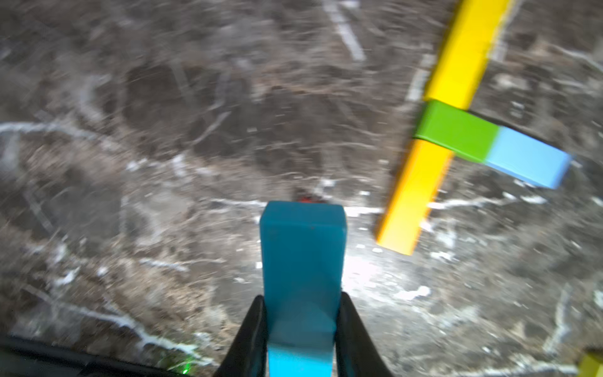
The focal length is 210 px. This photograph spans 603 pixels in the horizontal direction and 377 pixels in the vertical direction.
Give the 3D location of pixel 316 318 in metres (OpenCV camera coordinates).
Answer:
(0.008, 0.047, 0.079)

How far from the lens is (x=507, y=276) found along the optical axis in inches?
7.94

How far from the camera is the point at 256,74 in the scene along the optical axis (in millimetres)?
181

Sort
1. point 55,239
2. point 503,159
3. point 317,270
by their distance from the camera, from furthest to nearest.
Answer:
point 55,239 → point 503,159 → point 317,270

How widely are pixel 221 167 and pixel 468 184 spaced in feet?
0.737

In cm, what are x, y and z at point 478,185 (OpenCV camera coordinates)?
(16.5, 0.3, 19.1)

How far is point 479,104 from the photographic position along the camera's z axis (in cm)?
18.1

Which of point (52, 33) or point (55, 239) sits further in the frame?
point (55, 239)

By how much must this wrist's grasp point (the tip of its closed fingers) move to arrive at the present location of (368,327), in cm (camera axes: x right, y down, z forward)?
(7.2, 8.6, 11.7)

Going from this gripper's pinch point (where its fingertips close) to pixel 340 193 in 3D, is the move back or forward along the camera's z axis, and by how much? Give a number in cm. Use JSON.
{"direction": "forward", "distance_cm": 9.9}

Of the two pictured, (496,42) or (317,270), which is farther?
(496,42)

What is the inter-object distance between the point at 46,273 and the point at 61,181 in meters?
0.092

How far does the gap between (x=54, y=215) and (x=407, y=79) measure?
345 millimetres

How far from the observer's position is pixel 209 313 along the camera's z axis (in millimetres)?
213

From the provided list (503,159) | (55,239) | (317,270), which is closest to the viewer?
(317,270)

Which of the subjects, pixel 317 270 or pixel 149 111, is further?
pixel 149 111

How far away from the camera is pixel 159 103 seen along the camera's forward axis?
0.611 feet

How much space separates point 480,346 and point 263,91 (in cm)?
31.5

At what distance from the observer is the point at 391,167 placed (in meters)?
0.190

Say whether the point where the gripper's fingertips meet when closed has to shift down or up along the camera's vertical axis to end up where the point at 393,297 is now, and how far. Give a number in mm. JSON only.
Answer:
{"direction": "down", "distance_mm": 55}

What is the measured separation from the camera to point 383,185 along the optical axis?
0.632 feet

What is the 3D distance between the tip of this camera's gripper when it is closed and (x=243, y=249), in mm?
120

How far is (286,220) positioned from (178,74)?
18.0 centimetres

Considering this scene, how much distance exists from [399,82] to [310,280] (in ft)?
0.575

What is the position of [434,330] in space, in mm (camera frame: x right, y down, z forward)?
(138, 139, 212)

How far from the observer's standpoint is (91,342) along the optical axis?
0.220 metres

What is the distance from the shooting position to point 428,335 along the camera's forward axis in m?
0.212
